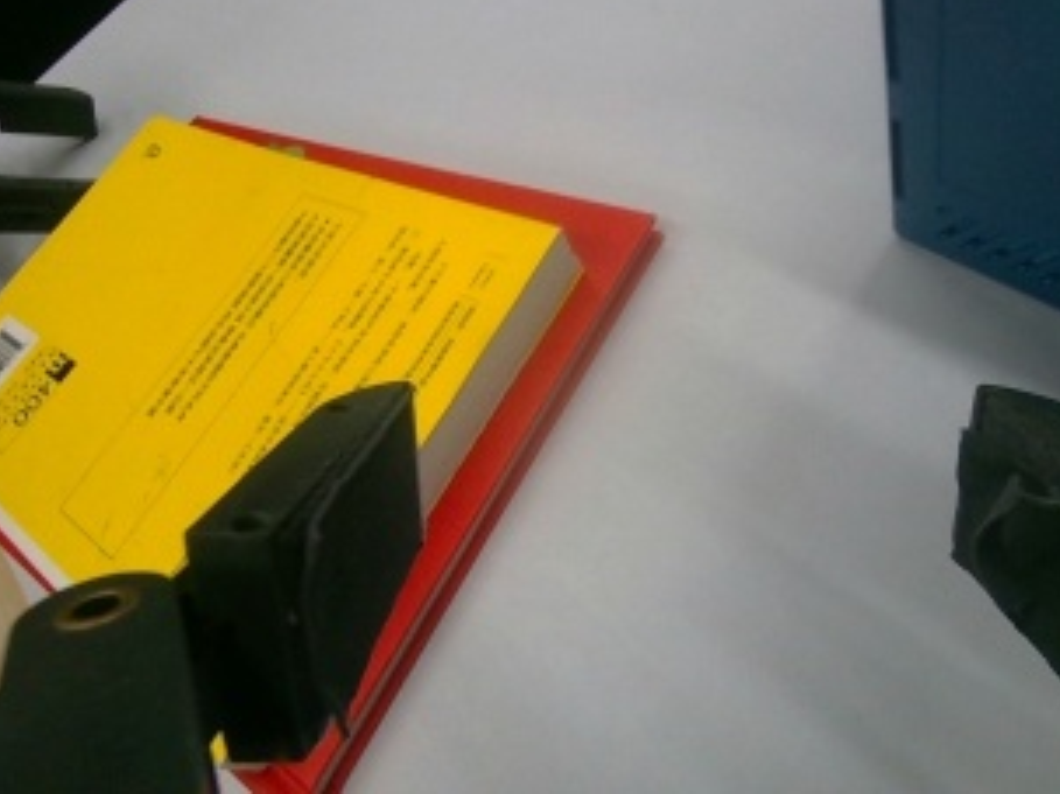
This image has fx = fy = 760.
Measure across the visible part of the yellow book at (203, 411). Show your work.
Physical size ≈ 14.4 cm
Opposite edges: (54, 584), (398, 187)
Apparent size = √((398 - 54)² + (584 - 187)²) = 525 px
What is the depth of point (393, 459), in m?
0.087
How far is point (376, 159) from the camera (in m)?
0.275
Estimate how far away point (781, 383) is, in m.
0.188
